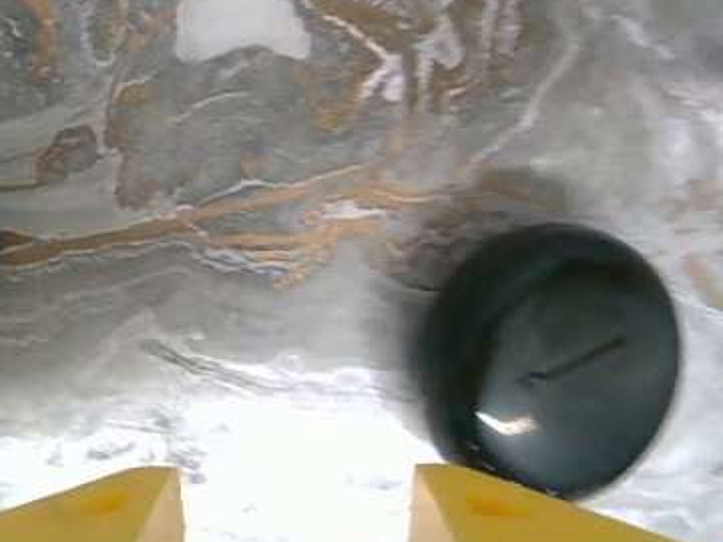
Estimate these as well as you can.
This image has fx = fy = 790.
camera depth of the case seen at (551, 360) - 13 centimetres
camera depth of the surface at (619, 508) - 17 centimetres
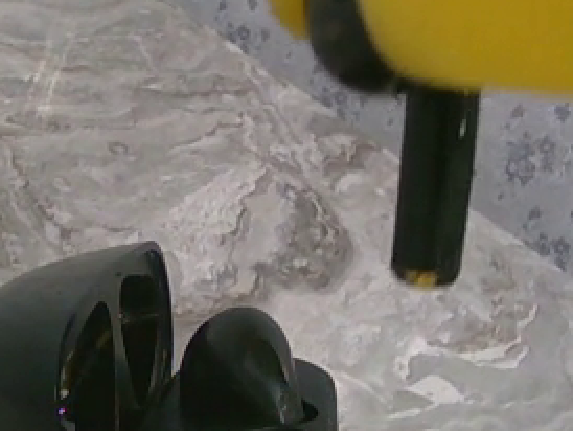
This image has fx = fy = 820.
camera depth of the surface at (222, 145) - 56 centimetres
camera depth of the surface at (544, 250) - 71 centimetres
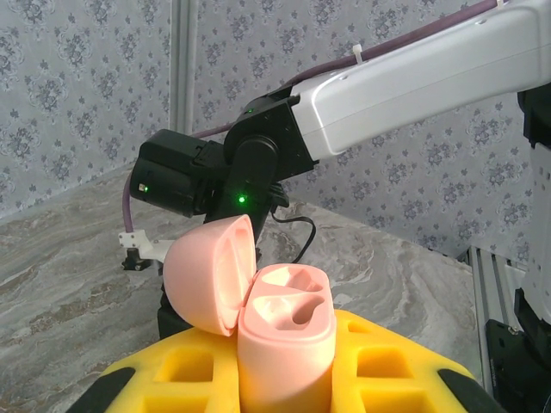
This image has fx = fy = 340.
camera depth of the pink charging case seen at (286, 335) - 5 centimetres
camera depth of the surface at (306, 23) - 63 centimetres
